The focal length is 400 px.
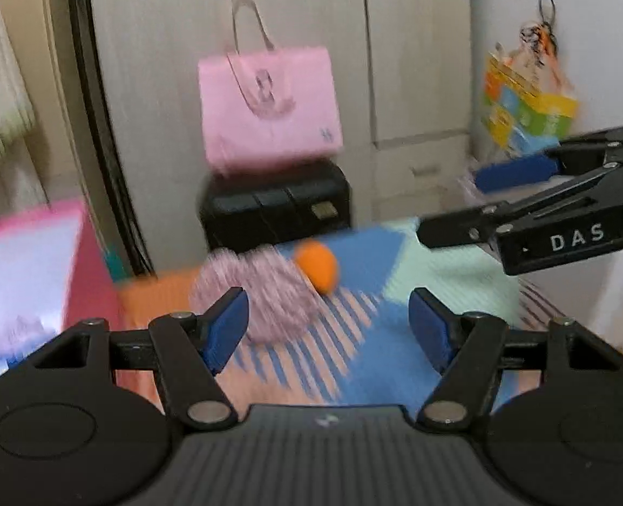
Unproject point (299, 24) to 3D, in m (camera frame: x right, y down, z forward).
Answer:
(-0.034, -0.566, 0.887)

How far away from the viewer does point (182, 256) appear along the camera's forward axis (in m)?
1.13

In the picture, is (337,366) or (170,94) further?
(170,94)

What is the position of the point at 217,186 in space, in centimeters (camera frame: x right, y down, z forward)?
(-22.0, -15.2, 91.7)

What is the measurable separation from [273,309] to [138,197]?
0.85 m

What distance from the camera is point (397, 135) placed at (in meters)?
1.12

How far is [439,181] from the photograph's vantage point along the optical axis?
1247 millimetres

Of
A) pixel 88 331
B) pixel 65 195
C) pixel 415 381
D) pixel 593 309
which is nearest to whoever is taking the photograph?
pixel 88 331

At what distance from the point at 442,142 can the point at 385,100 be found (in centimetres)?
25.1

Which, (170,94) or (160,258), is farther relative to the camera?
(160,258)

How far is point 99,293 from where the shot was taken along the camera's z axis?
0.29 metres

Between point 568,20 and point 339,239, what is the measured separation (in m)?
0.74

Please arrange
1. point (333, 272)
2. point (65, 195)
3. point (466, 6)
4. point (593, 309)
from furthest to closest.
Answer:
point (65, 195) > point (466, 6) > point (593, 309) > point (333, 272)

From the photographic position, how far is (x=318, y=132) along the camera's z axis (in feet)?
2.92

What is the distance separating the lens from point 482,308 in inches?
12.70

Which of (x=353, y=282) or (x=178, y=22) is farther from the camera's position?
(x=178, y=22)

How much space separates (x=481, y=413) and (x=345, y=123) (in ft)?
3.50

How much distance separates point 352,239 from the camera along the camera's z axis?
0.44 meters

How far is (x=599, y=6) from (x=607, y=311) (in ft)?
2.29

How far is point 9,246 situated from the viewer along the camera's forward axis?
293mm

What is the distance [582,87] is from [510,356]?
2.854 feet

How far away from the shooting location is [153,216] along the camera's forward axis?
1050 mm

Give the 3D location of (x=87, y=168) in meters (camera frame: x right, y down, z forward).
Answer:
(-0.679, -0.234, 1.062)
